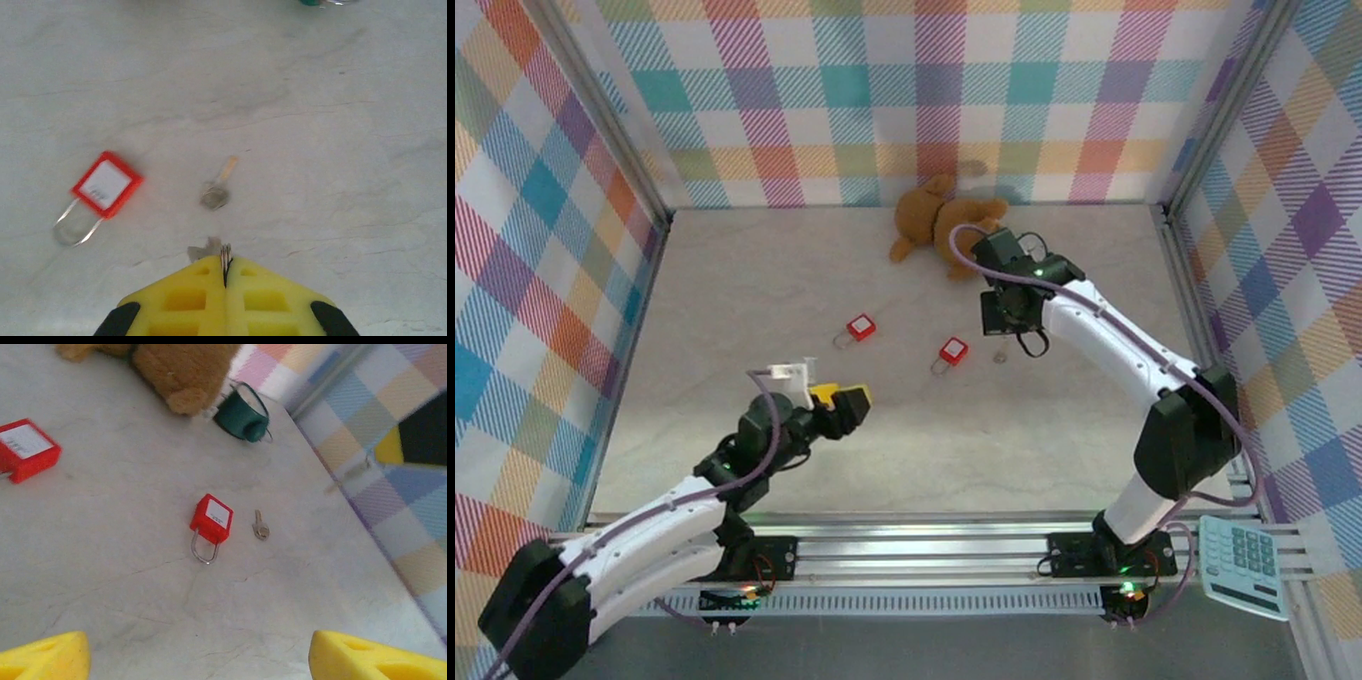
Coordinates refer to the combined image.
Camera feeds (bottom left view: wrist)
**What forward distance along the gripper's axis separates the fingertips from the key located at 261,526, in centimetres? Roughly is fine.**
roughly 30 centimetres

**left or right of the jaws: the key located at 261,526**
right

